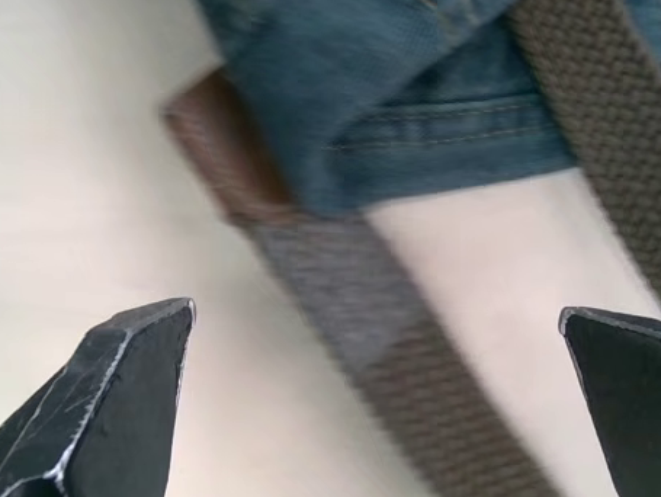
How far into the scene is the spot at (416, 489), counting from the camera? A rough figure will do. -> 0.15 metres
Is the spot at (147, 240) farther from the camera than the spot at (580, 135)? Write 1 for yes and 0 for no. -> 0
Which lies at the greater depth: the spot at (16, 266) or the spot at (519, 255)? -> the spot at (519, 255)
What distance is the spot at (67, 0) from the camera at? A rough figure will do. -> 0.13 metres
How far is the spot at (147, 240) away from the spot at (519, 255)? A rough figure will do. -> 0.10 metres
